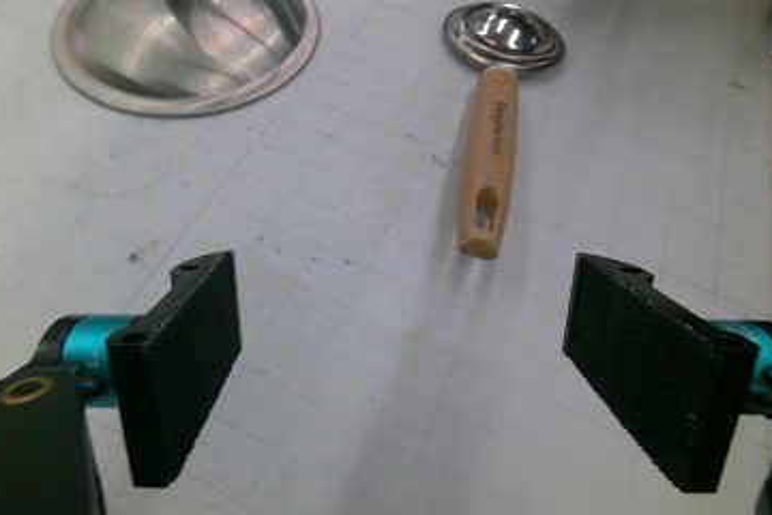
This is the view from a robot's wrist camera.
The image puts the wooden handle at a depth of 199 mm.
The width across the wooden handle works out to 21 mm.
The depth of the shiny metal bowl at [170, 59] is 250 mm.
